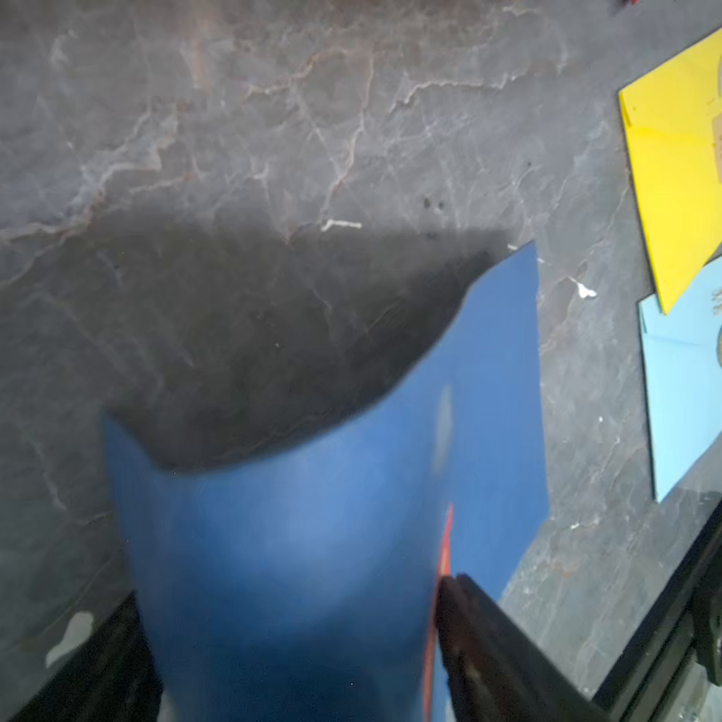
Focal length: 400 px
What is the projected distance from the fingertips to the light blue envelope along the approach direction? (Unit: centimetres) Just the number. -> 18.1
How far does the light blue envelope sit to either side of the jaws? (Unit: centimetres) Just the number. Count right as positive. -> 27.1
